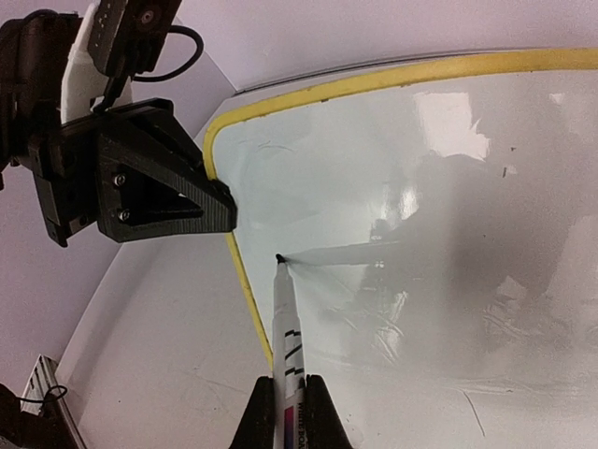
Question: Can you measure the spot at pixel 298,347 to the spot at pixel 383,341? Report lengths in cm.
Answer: about 5.9 centimetres

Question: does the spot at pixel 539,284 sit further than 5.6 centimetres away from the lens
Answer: yes

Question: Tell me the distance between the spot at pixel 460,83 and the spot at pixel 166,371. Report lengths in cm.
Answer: about 37.9 centimetres

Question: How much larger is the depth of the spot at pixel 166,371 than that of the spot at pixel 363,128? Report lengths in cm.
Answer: about 22.7 centimetres

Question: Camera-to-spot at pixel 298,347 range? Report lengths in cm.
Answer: about 10.0 centimetres

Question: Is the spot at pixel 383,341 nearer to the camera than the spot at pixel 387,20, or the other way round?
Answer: the spot at pixel 383,341

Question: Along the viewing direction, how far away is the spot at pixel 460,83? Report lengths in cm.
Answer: about 7.7 centimetres

